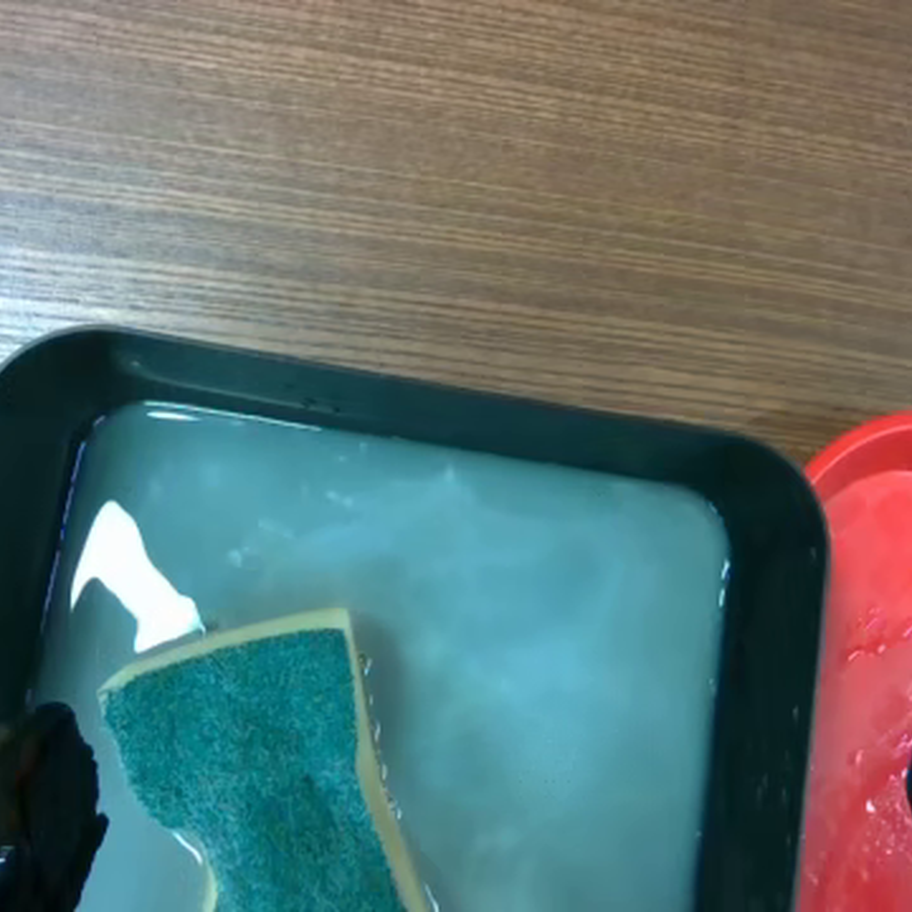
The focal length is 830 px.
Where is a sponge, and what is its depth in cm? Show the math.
Position in the image: (234, 713)
Endpoints: (154, 817), (377, 756)
Size in pixels = sqrt((377 - 154)^2 + (817 - 756)^2) = 231 px
Physical size: about 4.8 cm
Depth = focal length * physical size / size in pixels = 830 * 4.8 / 231 = 17.2 cm
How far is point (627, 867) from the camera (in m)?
0.208
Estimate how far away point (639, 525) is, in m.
0.220
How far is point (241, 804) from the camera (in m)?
0.174
